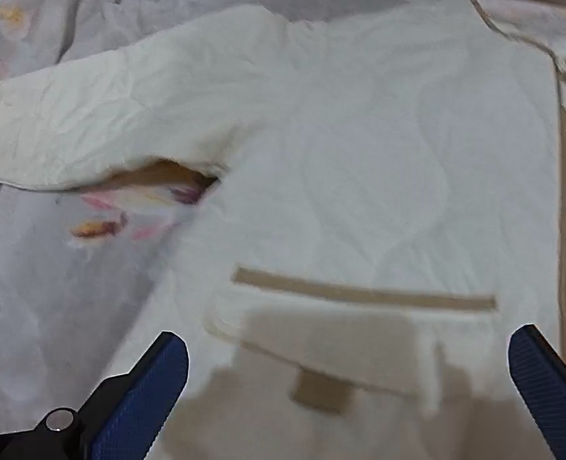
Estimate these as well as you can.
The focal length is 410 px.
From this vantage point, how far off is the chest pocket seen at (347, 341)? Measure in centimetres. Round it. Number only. 21
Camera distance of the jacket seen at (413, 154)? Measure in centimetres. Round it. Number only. 28
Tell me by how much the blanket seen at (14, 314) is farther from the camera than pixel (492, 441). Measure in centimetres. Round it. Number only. 11
